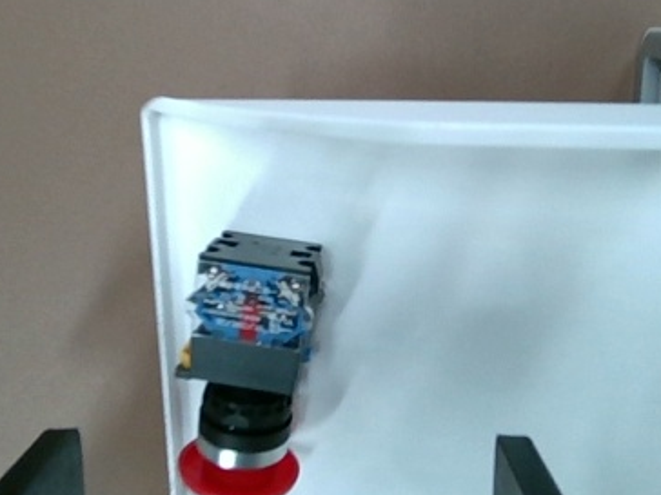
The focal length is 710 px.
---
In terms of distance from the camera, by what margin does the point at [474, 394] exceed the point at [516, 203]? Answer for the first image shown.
34 mm
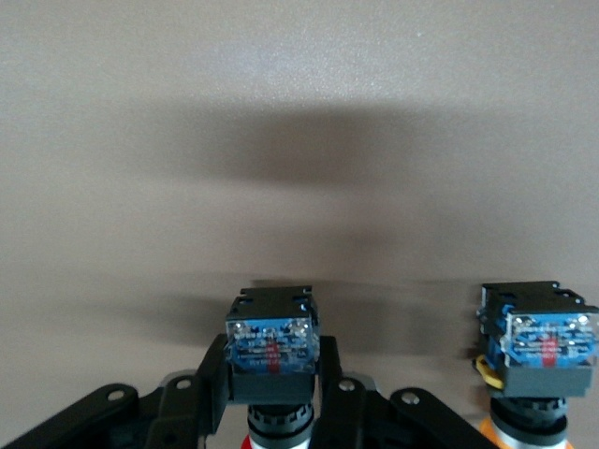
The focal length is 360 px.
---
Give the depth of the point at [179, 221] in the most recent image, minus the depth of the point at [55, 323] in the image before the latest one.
-236 mm
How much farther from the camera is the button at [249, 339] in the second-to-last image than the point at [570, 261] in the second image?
46 mm
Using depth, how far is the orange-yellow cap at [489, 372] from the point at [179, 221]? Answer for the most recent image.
154 mm
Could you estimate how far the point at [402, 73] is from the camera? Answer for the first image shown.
339 mm
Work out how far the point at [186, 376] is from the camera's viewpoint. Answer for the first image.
209 mm
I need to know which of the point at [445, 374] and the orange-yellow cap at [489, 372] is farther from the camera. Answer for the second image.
the point at [445, 374]
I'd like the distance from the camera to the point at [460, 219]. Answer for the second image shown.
157 mm
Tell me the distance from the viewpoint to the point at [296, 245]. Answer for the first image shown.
225 mm
